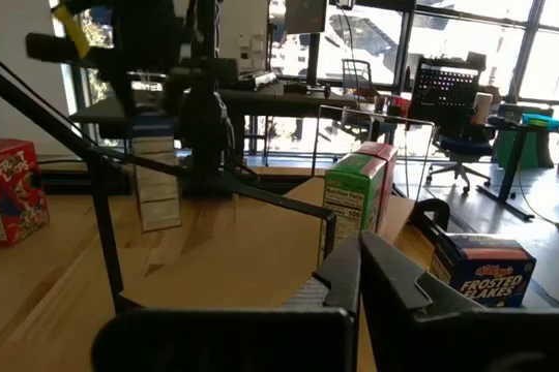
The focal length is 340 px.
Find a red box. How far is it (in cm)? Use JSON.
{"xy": [20, 215], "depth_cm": 43.1}
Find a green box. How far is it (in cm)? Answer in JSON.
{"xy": [354, 179], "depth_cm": 29.6}
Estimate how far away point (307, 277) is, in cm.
35.0
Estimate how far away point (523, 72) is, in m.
3.867
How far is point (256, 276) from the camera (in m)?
0.345
